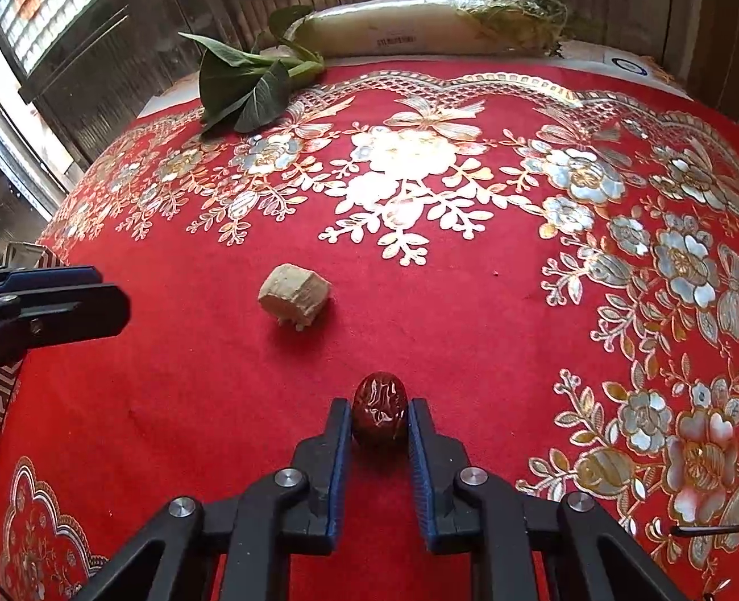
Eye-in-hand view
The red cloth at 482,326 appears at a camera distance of 14.1 centimetres.
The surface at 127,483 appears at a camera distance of 13.3 centimetres.
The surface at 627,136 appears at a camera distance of 18.6 centimetres.
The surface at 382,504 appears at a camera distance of 11.3 centimetres.
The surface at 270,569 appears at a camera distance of 4.8 centimetres.
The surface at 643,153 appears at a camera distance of 17.5 centimetres.
